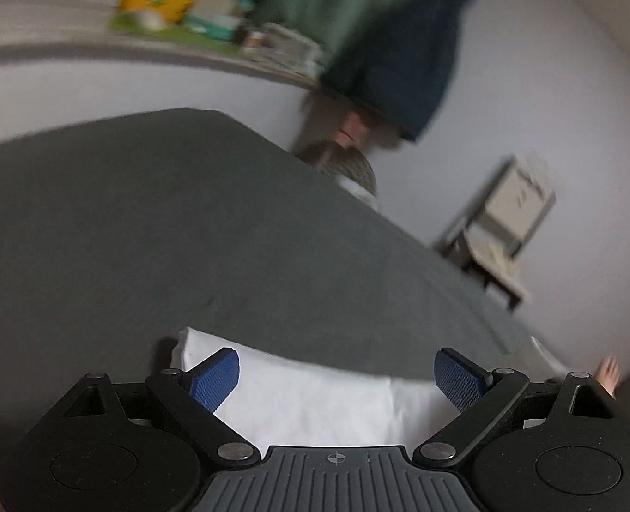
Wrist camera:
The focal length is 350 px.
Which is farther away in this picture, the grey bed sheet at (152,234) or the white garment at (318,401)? the grey bed sheet
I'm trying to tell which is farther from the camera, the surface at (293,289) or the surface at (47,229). the surface at (293,289)
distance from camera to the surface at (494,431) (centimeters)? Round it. approximately 7 centimeters
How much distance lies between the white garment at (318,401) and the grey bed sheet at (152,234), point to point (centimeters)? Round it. approximately 24 centimeters
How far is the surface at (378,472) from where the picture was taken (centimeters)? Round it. approximately 6 centimeters
